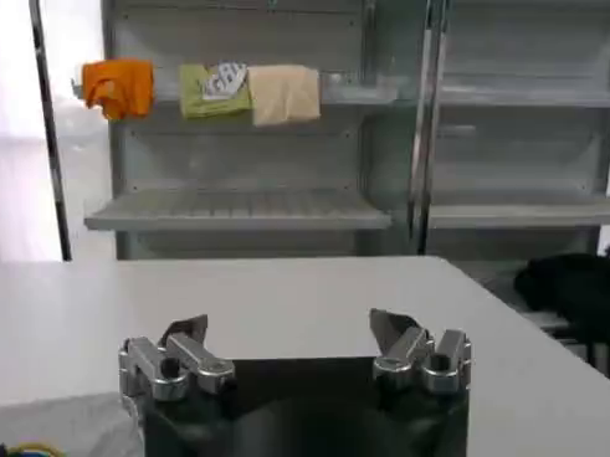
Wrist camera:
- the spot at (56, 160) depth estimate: 100.0 cm.
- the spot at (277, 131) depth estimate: 152.1 cm.
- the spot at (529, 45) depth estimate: 156.0 cm.
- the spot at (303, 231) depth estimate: 160.0 cm.
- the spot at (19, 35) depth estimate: 154.4 cm.
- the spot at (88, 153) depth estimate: 147.9 cm.
